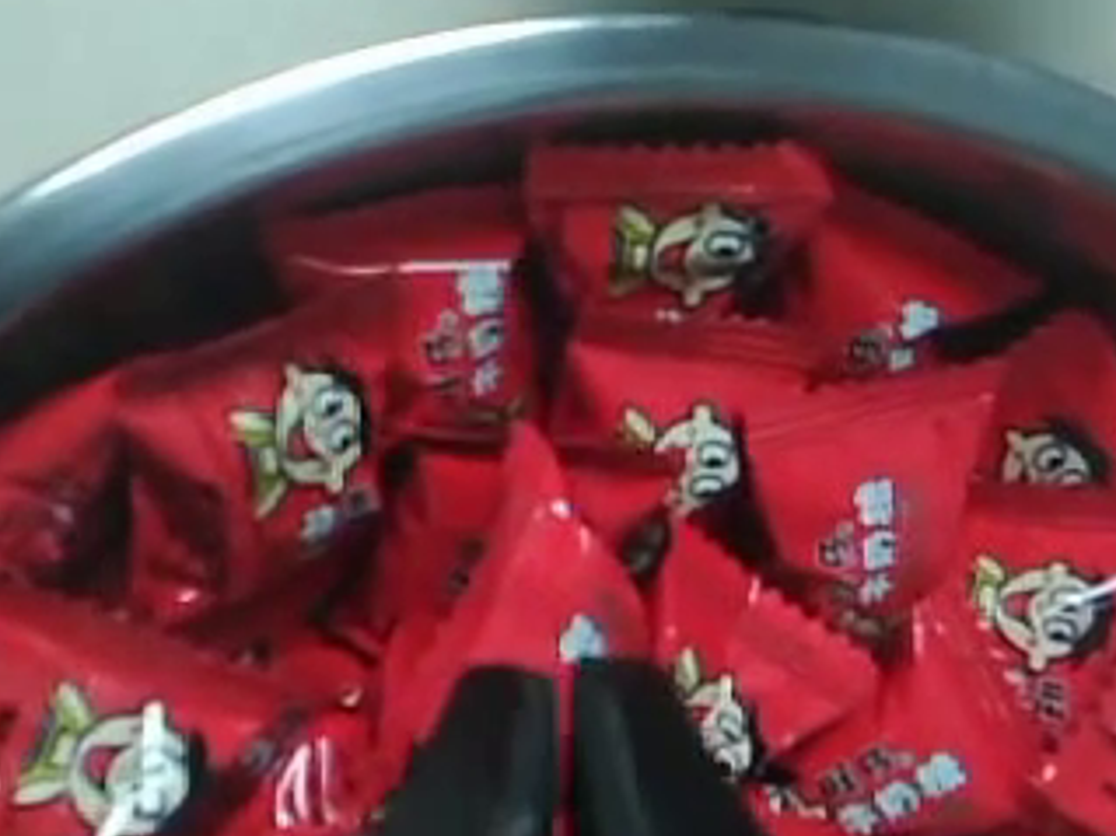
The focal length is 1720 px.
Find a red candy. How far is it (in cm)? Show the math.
Location: (662, 232)
Endpoints: (541, 233), (810, 229)
Apparent size = sqrt((810 - 541)^2 + (233 - 229)^2) = 269 px
Physical size ≈ 2.6 cm
Distance = focal length * physical size / apparent size = 1720 * 2.6 / 269 = 16.6 cm
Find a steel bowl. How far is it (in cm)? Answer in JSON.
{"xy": [117, 257], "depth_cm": 14.2}
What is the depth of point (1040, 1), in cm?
20.4
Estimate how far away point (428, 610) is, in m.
0.171
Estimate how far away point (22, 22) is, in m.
0.173
